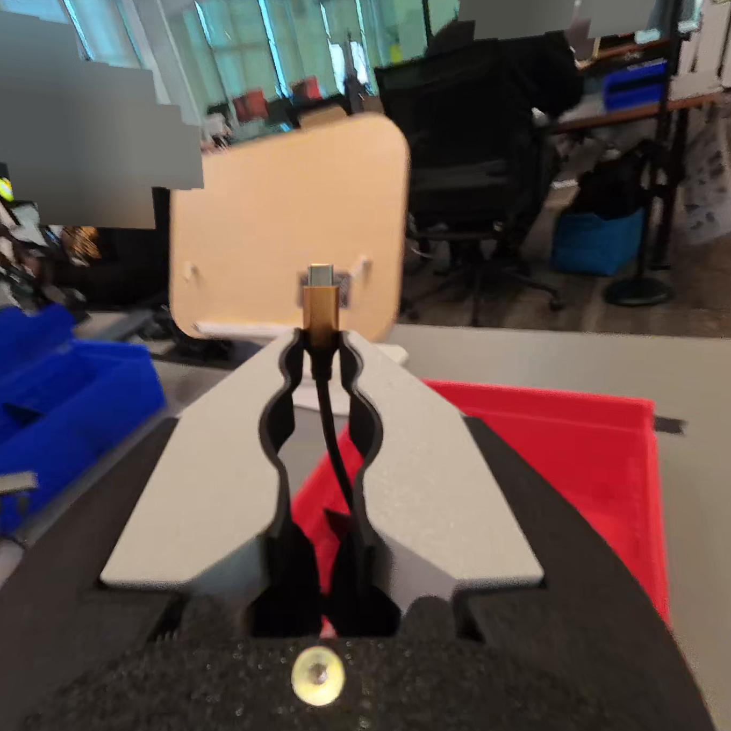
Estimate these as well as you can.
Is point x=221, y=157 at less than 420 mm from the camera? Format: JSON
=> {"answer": false}
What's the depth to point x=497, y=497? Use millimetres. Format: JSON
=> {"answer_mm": 78}
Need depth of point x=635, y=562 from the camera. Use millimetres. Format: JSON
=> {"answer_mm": 264}
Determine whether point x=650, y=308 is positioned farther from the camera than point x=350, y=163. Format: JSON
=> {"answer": true}
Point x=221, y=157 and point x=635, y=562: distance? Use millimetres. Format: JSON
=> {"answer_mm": 577}
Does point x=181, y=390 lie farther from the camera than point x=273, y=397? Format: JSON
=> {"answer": true}
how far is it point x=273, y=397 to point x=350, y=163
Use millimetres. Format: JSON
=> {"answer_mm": 421}
